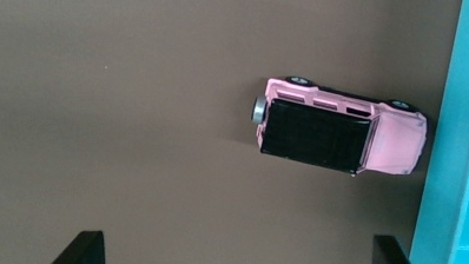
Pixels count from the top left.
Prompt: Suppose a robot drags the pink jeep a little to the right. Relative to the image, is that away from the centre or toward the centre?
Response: away from the centre

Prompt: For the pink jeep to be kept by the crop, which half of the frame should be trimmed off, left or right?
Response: left

